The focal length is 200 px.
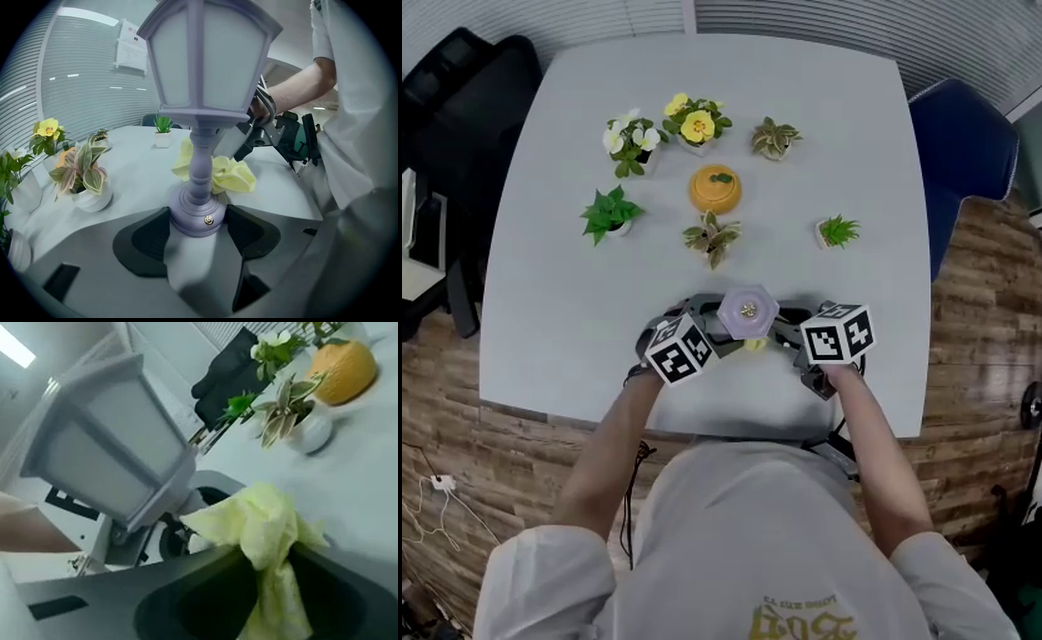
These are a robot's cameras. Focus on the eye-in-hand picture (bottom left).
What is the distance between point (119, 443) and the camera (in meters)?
0.082

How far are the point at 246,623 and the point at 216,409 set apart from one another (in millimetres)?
1580

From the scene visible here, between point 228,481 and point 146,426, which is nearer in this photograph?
point 146,426

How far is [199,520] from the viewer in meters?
0.114

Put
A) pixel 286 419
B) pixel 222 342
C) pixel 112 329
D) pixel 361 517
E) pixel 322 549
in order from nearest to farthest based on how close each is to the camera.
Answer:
pixel 322 549 < pixel 361 517 < pixel 286 419 < pixel 222 342 < pixel 112 329

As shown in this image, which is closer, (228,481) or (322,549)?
(322,549)

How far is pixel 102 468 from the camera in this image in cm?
8.5

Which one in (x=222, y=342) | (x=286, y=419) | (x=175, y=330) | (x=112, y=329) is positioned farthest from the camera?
(x=112, y=329)

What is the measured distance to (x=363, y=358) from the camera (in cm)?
15.3

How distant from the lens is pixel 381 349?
182 millimetres

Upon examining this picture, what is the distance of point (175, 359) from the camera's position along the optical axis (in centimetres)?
211.6

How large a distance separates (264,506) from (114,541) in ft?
0.462

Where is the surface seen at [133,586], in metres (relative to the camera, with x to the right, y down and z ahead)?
(-0.024, 0.036, 0.071)

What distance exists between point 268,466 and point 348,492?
146 mm

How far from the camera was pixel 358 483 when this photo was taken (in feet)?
0.417

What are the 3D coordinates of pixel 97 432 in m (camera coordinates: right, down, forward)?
(-0.039, -0.017, 0.077)

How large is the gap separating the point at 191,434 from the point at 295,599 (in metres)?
1.758

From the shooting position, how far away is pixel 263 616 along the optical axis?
104 millimetres

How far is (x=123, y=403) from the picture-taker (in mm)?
86

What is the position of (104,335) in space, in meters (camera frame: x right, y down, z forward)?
(-1.765, -2.265, 2.916)

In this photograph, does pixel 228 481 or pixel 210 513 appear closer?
pixel 210 513

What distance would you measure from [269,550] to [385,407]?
0.185 m

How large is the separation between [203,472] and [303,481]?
0.342 ft
